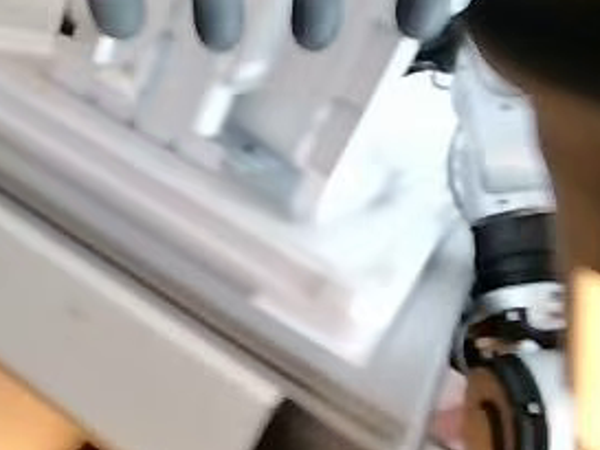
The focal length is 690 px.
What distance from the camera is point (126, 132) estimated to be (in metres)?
0.277

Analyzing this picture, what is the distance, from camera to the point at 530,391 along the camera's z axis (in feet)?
1.016

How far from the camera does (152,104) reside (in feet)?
0.928

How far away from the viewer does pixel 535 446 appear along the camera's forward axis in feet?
0.981

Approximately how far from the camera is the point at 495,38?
7.0cm

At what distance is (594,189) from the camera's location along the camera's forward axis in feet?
0.236

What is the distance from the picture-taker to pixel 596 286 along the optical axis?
8.3 cm

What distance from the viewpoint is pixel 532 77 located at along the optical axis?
68 mm

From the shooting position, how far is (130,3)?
6.22 inches
